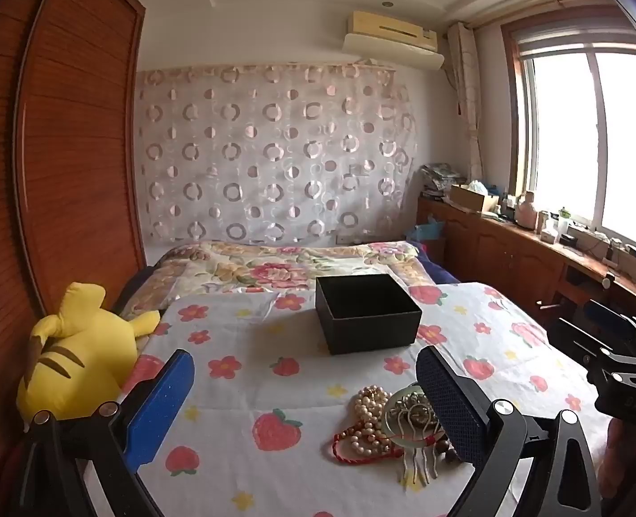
delta depth the yellow plush toy located at <78, 353> vs the silver hair comb located at <417, 456>?
[a] 0.33 m [b] 0.19 m
[b]
i need the depth for pixel <521, 296>
[a] 1.25 m [b] 0.64 m [c] 2.43 m
[a]
If I drew a straight line from the yellow plush toy located at <78, 353> to the silver hair comb located at <417, 456>, how long would it be?
[a] 1.14 m [b] 0.64 m
[b]
Quick one: depth of pixel <127, 270>?
[a] 0.23 m [b] 0.49 m [c] 1.03 m
[c]
how far away is pixel <341, 46> from the camera in this shot
[a] 2.95 m [b] 1.06 m [c] 1.77 m
[c]
